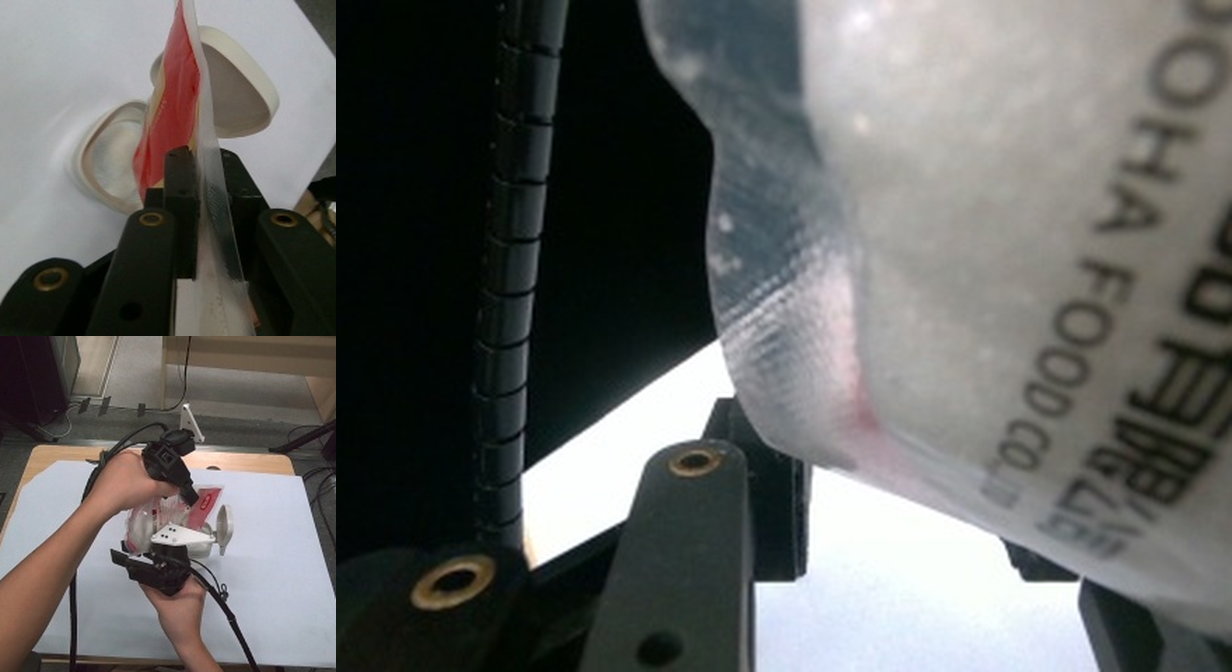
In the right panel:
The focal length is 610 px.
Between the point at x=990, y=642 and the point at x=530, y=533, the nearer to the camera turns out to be the point at x=990, y=642.
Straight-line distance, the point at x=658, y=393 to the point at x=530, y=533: 11.2 cm.
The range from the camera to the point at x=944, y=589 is 23.8 cm.
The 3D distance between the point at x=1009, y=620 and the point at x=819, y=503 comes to 10.5 cm.
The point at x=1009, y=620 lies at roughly 21.8 cm from the camera.
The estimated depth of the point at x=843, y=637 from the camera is 24.2 cm.
